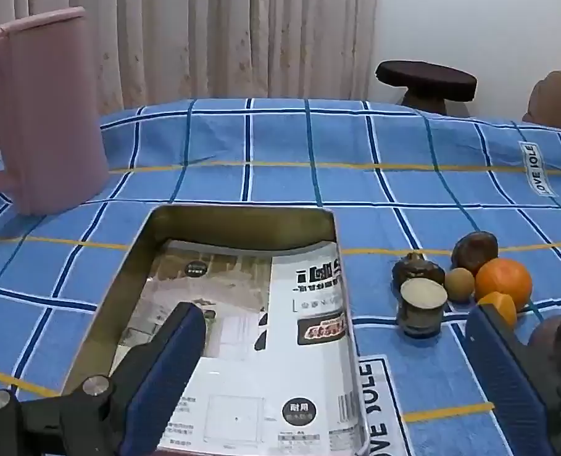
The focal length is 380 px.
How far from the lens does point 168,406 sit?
0.286 feet

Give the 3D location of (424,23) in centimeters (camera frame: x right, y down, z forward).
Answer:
(96.1, -141.5, 221.2)

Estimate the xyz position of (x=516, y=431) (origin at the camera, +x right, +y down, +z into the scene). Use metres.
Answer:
(0.053, 0.049, 0.067)

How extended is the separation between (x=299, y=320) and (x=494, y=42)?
8.559 ft

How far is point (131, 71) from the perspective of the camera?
1082 millimetres

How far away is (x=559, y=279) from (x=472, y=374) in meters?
0.151

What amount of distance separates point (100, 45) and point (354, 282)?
102.0 cm

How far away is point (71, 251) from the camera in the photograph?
31.8 centimetres

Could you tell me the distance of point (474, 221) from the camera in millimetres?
358

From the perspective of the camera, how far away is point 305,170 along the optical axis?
1.446 ft

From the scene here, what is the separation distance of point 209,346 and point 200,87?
130.1 cm

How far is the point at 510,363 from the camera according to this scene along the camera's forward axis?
0.249ft

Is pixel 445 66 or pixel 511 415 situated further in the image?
pixel 445 66

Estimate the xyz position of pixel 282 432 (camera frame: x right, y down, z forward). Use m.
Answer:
(-0.002, 0.113, 0.189)

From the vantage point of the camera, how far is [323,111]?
18.55 inches

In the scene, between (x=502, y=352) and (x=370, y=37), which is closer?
(x=502, y=352)

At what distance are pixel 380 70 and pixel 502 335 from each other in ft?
7.384

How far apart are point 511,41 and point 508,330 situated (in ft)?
8.827

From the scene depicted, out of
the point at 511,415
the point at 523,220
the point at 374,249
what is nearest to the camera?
the point at 511,415

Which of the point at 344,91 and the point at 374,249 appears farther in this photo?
the point at 344,91

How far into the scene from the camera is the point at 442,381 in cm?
21.0

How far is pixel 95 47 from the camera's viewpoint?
0.911 meters

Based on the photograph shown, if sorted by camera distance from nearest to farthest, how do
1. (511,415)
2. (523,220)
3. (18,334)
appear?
1. (511,415)
2. (18,334)
3. (523,220)
